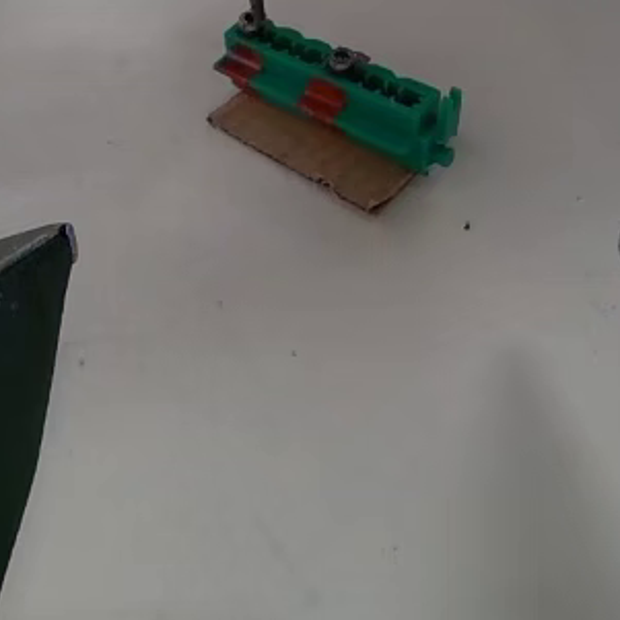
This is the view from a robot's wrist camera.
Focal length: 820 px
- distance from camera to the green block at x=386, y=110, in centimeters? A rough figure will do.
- about 14cm
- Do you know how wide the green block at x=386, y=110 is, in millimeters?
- about 13mm
